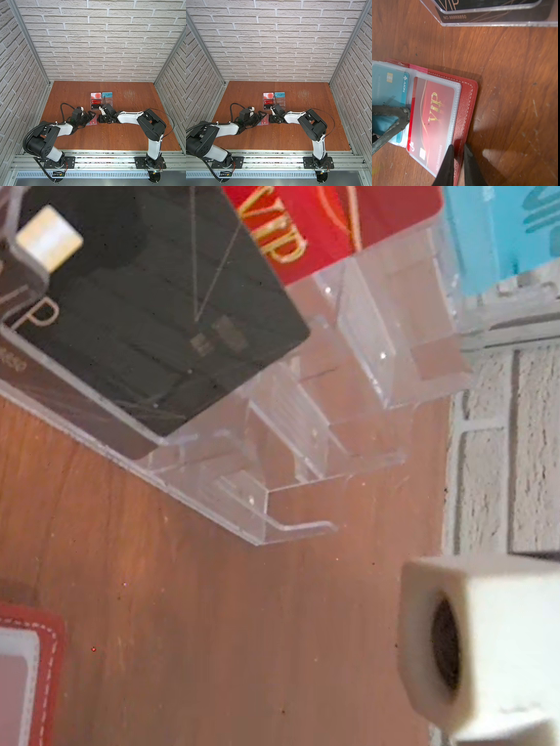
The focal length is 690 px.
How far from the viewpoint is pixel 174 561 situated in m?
0.218

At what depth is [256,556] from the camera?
0.287m

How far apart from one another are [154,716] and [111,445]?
3.13 inches

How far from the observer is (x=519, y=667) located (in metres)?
0.136

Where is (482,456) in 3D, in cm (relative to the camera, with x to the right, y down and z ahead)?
(19.9, -0.2, 83.8)

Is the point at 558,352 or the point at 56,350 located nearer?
the point at 56,350

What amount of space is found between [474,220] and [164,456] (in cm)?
12.0

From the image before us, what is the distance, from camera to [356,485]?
17.53 inches

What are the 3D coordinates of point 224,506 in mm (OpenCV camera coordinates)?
(-21, 14, 250)

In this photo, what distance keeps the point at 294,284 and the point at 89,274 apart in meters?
0.074

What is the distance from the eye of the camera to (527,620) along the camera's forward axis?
13.7 centimetres

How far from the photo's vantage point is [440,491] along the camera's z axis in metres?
0.758

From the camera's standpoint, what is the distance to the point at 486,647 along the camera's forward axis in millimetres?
137

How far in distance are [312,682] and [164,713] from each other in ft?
0.526

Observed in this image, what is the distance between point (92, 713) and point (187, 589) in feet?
0.204

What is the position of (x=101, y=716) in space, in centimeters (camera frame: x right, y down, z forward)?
(-4.7, 6.2, 17.4)

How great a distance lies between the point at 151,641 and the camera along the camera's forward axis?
0.202m

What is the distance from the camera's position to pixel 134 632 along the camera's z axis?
192mm

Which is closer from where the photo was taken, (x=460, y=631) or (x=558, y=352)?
(x=460, y=631)
